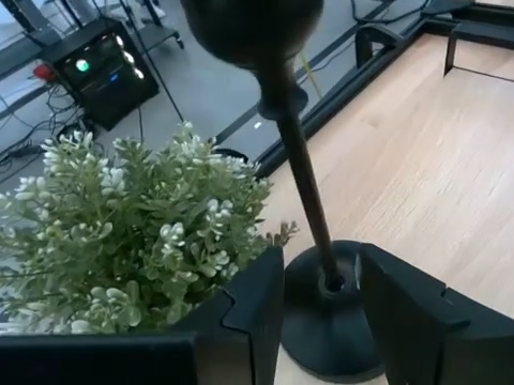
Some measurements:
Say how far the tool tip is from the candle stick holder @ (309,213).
about 14mm
